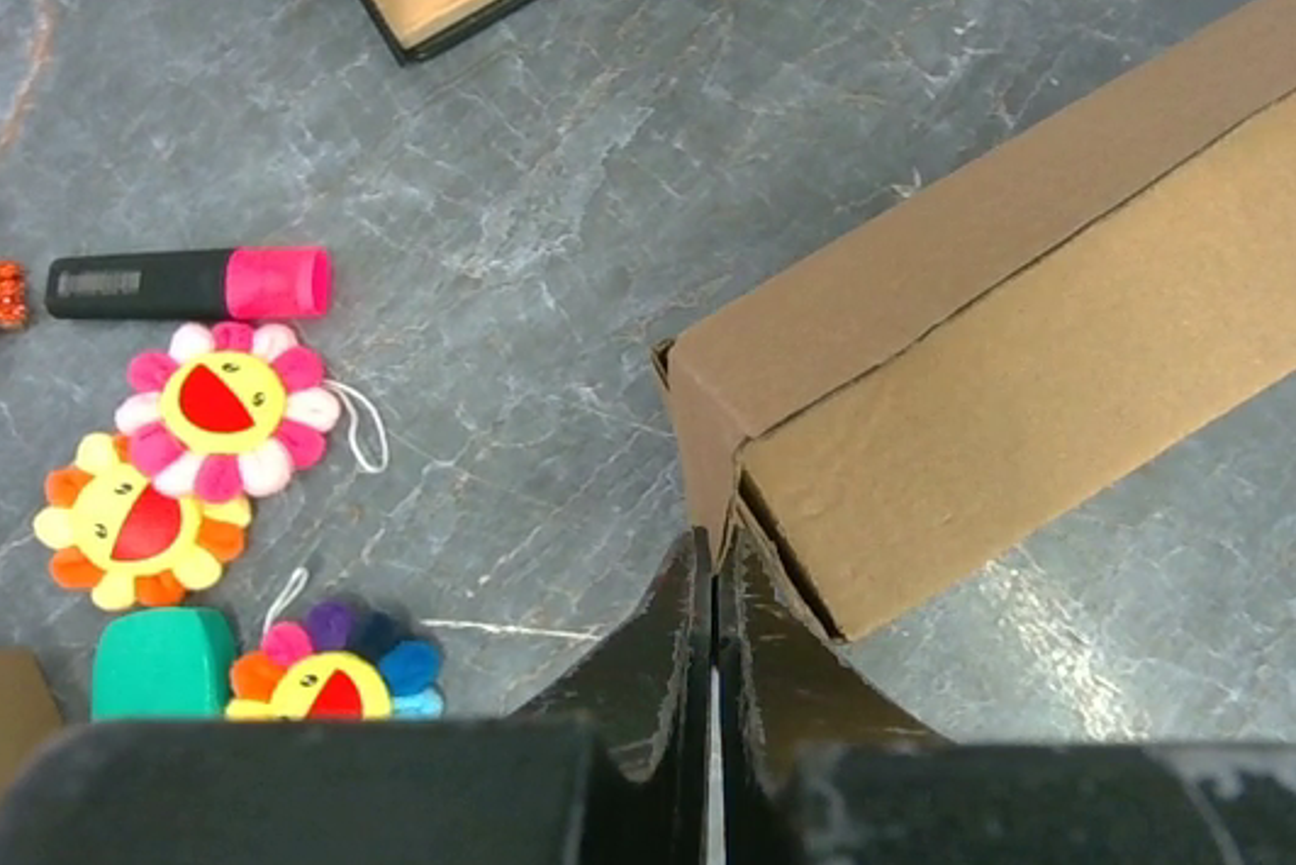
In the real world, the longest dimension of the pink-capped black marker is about 107 mm.
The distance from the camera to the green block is 319 mm.
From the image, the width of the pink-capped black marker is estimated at 25 mm.
